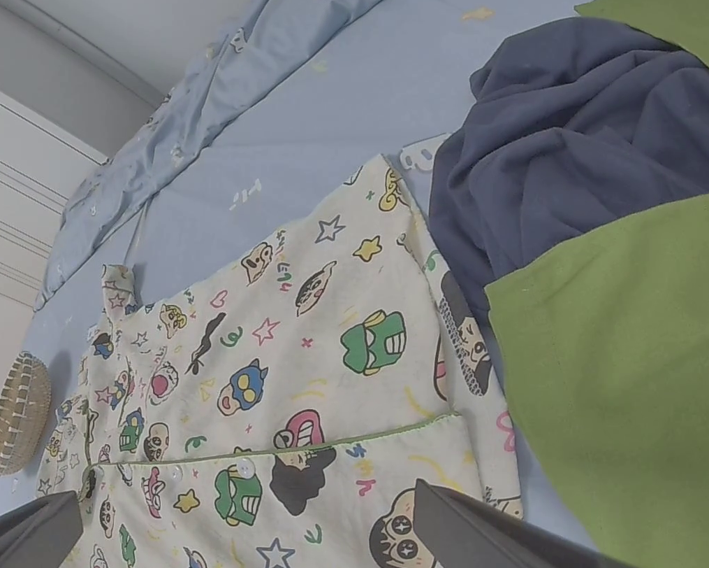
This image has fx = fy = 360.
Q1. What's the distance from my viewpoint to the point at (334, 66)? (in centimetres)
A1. 45.3 centimetres from the camera.

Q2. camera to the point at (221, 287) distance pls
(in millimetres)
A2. Roughly 352 millimetres.

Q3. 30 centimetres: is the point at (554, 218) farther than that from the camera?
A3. No

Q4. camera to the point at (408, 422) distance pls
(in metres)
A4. About 0.195 metres from the camera.

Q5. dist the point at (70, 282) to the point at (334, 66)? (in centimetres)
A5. Estimated: 90.2 centimetres.

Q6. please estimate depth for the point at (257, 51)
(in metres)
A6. About 0.526 metres.

